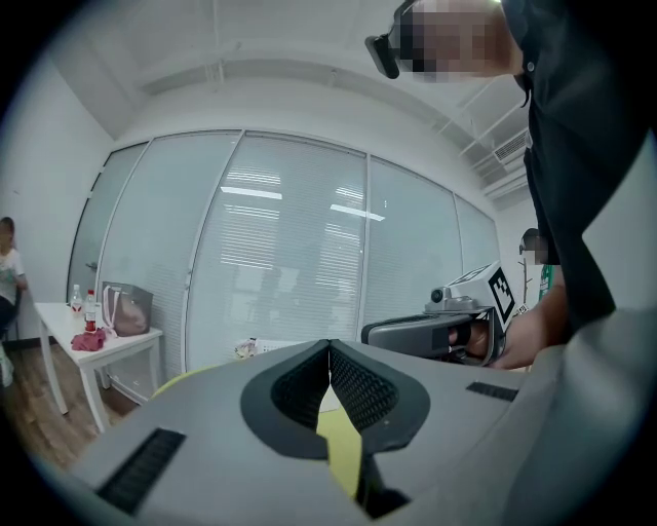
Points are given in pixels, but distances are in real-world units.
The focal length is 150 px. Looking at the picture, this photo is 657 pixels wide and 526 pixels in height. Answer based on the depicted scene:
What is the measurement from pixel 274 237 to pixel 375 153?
1.137 meters

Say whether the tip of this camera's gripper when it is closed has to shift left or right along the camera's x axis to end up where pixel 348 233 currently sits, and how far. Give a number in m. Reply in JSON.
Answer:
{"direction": "right", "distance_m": 0.129}

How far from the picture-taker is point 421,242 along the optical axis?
1.144 meters

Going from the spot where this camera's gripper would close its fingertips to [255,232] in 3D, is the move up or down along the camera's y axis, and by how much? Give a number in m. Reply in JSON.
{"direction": "up", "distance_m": 0.249}

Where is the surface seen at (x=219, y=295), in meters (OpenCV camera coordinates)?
(-0.643, 0.184, 0.797)

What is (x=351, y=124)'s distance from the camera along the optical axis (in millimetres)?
1204

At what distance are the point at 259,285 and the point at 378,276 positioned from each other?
2.488ft

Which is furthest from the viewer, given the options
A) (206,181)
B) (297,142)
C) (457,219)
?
(457,219)

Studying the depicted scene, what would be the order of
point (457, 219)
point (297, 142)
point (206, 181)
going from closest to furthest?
point (206, 181) < point (297, 142) < point (457, 219)

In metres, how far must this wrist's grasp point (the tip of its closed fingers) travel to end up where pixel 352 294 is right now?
0.881

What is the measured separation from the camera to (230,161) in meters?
0.912

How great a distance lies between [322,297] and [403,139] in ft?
6.118

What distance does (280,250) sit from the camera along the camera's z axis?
0.916 meters

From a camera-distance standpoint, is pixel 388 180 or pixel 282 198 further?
pixel 388 180

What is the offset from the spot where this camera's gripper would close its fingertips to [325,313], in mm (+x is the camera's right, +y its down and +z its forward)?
(-21, 249, 807)

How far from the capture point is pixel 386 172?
46.79 inches

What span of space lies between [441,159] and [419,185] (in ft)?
2.640

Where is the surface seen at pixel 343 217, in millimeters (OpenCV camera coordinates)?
(105, -324, 1035)

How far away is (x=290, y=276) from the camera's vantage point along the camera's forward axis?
0.906 meters

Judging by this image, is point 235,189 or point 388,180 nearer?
point 235,189

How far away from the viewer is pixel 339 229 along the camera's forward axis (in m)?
1.015

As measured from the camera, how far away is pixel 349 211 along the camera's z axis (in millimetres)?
1052

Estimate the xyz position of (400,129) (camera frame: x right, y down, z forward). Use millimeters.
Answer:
(846, -1565, 1366)

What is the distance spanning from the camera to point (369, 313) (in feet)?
3.139

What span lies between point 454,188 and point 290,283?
2.034 meters

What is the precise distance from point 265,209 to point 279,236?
0.215 m
